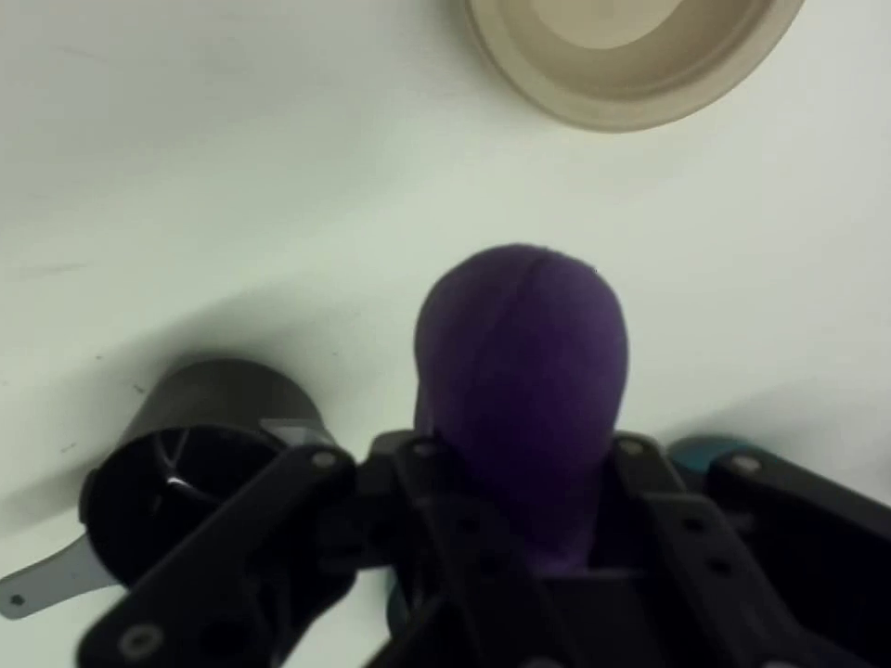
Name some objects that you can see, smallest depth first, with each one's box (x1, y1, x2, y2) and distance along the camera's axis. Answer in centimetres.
beige paper bowl: [467, 0, 803, 132]; 32.3 cm
black cup: [80, 359, 324, 586]; 37.1 cm

